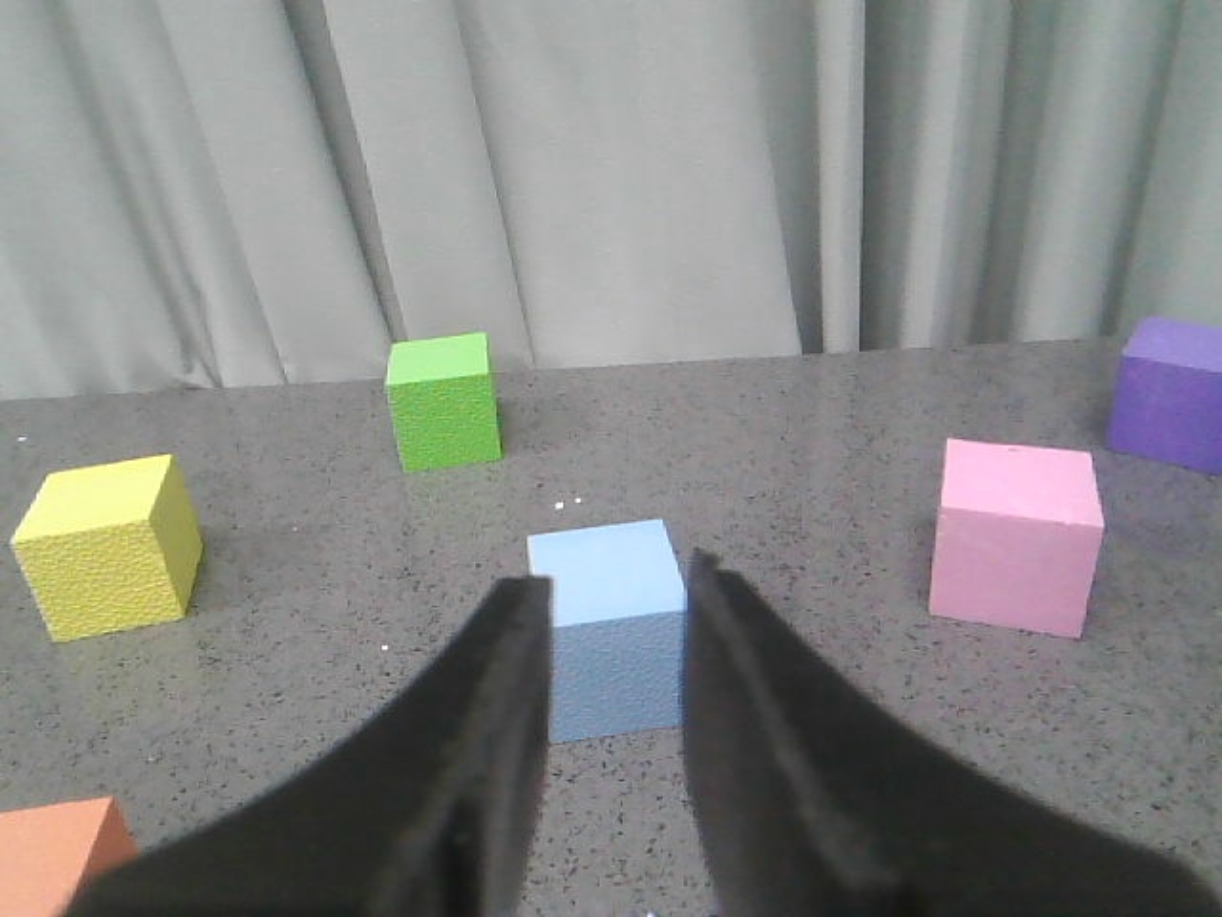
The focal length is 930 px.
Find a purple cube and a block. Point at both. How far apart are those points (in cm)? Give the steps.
Purple cube: at (1169, 383), depth ≈ 50.5 cm
Block: at (1020, 516), depth ≈ 39.1 cm
Gap in the image plane ≈ 14.1 cm
Depth gap = 50.5 - 39.1 = 11.4 cm
Distance = sqrt(gap in the image plane^2 + depth gap^2) = sqrt(14.1^2 + 11.4^2) = 18.1 cm
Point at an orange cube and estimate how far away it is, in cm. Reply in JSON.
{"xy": [52, 845], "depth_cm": 28.0}
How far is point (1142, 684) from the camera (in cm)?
38.5
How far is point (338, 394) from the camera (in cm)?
68.0
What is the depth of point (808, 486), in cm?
53.0
